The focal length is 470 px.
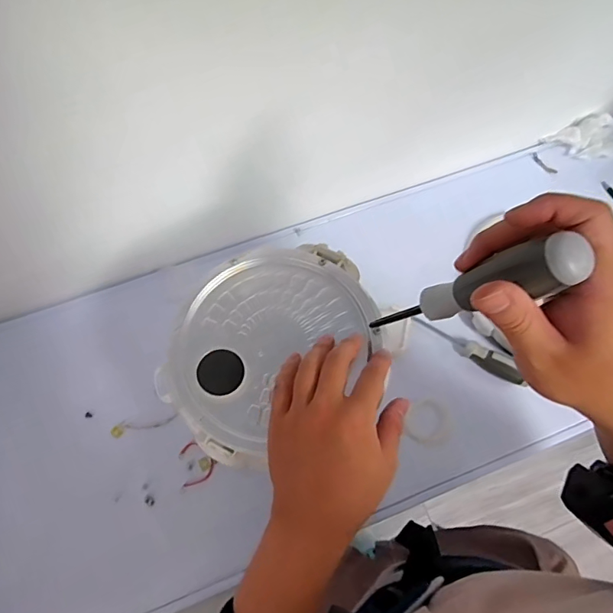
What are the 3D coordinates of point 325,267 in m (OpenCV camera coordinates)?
(0.019, -0.037, 0.450)

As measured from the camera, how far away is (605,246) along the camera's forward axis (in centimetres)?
23.8

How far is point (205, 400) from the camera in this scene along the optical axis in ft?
1.330

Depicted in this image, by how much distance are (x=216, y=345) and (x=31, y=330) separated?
0.386 metres

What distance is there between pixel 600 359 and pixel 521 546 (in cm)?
40.3

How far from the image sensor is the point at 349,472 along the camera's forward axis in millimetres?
331

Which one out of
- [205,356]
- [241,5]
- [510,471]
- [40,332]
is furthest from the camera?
[510,471]

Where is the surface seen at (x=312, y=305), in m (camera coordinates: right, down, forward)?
(0.006, -0.001, 0.445)

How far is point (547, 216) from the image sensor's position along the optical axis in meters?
0.245

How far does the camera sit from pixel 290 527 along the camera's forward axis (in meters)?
0.330

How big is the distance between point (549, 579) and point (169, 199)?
72.7 cm

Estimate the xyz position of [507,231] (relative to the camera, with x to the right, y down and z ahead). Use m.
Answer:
(0.116, -0.043, 0.272)

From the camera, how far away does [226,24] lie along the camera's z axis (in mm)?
739

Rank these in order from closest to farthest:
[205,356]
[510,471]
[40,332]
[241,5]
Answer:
[205,356]
[40,332]
[241,5]
[510,471]

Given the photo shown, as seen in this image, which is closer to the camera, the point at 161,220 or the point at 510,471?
the point at 161,220

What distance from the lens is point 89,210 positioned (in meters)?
0.757

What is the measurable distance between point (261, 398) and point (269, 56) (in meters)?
0.594

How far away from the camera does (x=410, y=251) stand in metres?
0.792

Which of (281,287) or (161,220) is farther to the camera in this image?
(161,220)

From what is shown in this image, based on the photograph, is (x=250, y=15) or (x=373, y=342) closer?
(x=373, y=342)

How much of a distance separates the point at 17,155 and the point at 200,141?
269mm

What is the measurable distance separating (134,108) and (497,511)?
1.457m

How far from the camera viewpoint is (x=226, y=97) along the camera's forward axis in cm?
78.3
